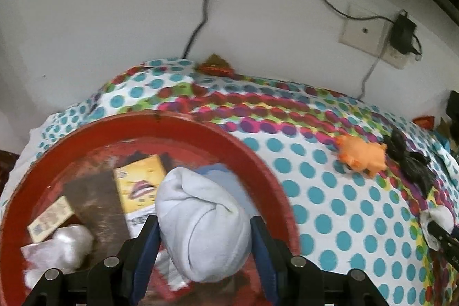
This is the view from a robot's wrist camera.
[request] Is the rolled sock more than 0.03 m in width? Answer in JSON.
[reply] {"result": true}
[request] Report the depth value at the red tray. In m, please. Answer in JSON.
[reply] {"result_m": 0.202}
